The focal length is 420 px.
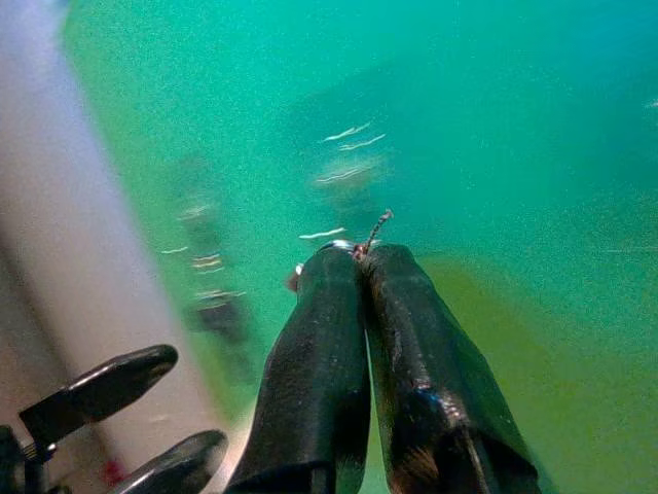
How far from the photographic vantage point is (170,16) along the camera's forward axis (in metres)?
0.168

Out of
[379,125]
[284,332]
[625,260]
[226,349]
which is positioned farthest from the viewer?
[226,349]

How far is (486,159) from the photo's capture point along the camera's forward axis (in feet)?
0.333

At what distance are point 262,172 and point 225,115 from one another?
0.029m

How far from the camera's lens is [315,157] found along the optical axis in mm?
137

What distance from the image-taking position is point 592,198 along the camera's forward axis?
9.0 cm

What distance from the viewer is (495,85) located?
0.311 ft

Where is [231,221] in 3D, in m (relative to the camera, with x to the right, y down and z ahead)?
(-0.044, -0.009, 0.190)

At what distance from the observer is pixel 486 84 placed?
0.096 metres

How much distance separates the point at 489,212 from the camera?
0.105 meters

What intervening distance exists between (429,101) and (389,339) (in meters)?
0.067

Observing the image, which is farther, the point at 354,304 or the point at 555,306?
the point at 555,306

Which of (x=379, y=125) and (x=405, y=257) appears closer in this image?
(x=405, y=257)

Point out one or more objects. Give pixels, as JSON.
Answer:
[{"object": "metal key ring", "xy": [354, 247]}]

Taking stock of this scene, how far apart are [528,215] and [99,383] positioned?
217mm

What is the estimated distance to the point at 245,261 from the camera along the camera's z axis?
0.638 feet

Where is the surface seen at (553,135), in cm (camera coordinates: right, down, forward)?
(4.9, -2.3, 9.1)
